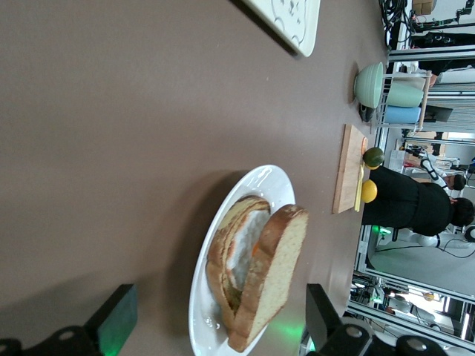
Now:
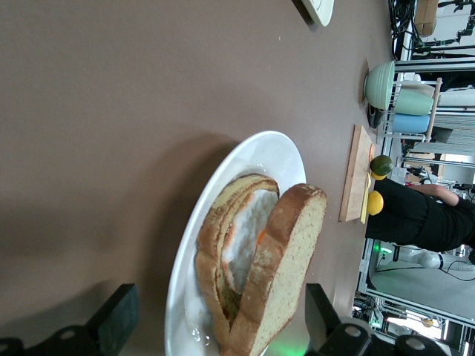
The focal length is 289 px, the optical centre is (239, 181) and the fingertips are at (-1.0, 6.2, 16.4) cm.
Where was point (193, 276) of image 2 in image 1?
[205, 279]
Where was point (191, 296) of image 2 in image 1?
[204, 294]
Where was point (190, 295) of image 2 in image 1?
[203, 293]
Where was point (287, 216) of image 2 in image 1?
[273, 236]
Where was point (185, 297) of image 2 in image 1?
[200, 295]
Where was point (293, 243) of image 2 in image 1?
[279, 254]
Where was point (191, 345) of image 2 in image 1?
[206, 330]
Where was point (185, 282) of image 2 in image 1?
[200, 285]
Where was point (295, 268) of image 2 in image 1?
[283, 270]
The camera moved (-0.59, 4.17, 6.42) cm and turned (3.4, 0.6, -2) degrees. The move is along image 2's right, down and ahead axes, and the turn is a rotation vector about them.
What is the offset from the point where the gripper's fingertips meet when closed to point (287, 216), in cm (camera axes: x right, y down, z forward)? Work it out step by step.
Match in image 1: (273, 236)
Lens distortion: small
Corrected for the turn = (273, 236) rotated by (-3.4, -0.6, 2) degrees = (268, 255)
Disparity in y = 255 - 216 = 39 px
Pixels from centre = 255 - 181 = 74 px
Depth = (focal length × move down - pixels from centre × move ahead) / disparity = (289 × 4.17 - 74 × 6.42) / 39 = (1205.13 - 475.08) / 39 = 730.05 / 39 = 18.7 cm
Right of the camera = (x - centre x) × depth / focal length = (287 - 239) × 18.7 / 289 = 3.1 cm
Down from the camera = (y - centre y) × depth / focal length = (216 - 181) × 18.7 / 289 = 2.3 cm
Offset = (right, down, depth) - fingertips = (3.1, 2.3, 18.7) - (-1.0, 6.2, 16.4) = (4.1, -3.9, 2.3) cm
Between the fingers? no
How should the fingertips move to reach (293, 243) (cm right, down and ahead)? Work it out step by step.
Match in image 1: (279, 254)
Lens distortion: small
Corrected for the turn = (279, 254) rotated by (-3.4, -0.6, 2) degrees = (274, 274)
Disparity in y = 274 - 243 = 31 px
Pixels from centre = 274 - 181 = 93 px
Depth = (focal length × move down - pixels from centre × move ahead) / disparity = (289 × 4.17 - 93 × 6.42) / 31 = (1205.13 - 597.06) / 31 = 608.07 / 31 = 19.6 cm
Right of the camera = (x - centre x) × depth / focal length = (293 - 239) × 19.6 / 289 = 3.7 cm
Down from the camera = (y - centre y) × depth / focal length = (243 - 181) × 19.6 / 289 = 4.2 cm
Offset = (right, down, depth) - fingertips = (3.7, 4.2, 19.6) - (-1.0, 6.2, 16.4) = (4.7, -2.0, 3.2) cm
Between the fingers? no
